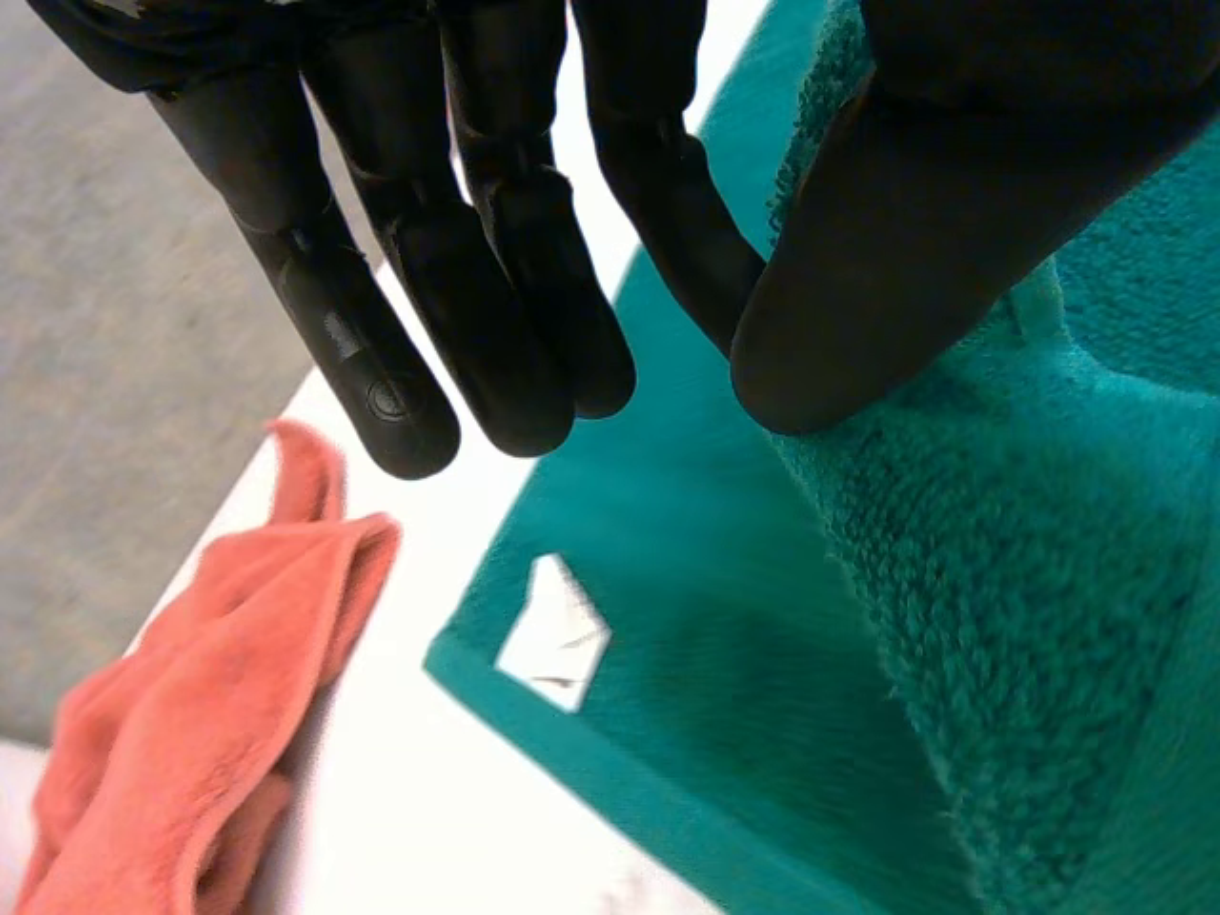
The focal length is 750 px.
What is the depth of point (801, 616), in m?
0.200
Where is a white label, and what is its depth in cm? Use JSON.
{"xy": [557, 631], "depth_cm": 26.1}
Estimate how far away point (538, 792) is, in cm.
23.1
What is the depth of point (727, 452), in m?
0.250
